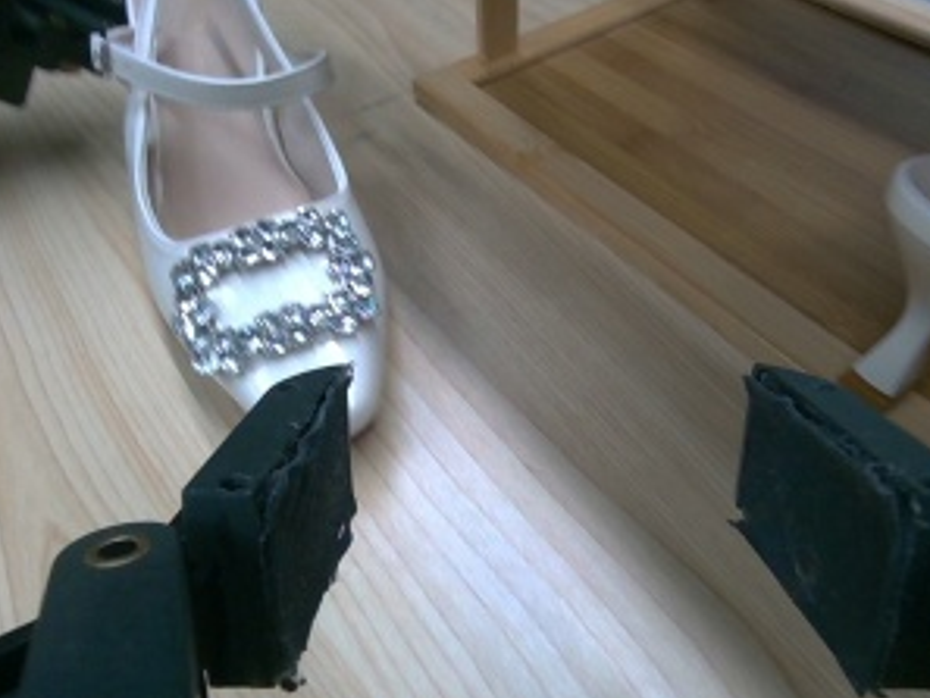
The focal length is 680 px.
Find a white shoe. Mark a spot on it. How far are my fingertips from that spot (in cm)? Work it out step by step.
Where the fingertips would meet: pixel (541, 408), depth ~ 11.2 cm
White shoe: pixel (261, 251), depth ~ 20.3 cm
Ahead = object depth - fingertip depth = 20.3 - 11.2 = 9.1 cm
Right of the fingertips ~ -7.6 cm
Down from the fingertips ~ -4.1 cm
Total distance = sqrt(ahead**2 + right**2 + down**2) = sqrt(9.1**2 + (-7.6)**2 + (-4.1)**2) = 12.5 cm
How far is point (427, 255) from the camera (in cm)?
25.9
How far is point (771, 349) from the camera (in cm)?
21.8
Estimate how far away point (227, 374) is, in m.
0.20
